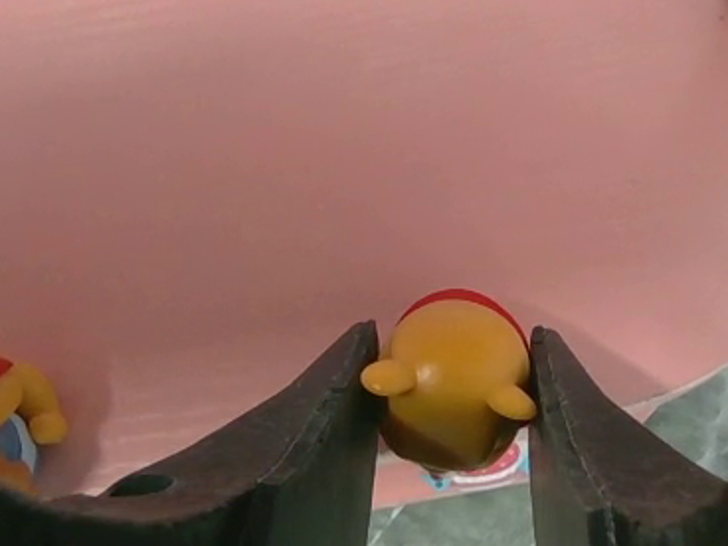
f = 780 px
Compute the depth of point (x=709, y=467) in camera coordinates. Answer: That's 32.6 centimeters.
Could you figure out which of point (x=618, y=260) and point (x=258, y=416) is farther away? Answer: I'd go with point (x=618, y=260).
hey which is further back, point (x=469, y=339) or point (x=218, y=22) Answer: That would be point (x=218, y=22).
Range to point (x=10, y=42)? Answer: Somewhere near 20.1 centimeters.
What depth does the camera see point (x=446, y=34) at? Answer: Roughly 18.7 centimeters from the viewpoint.
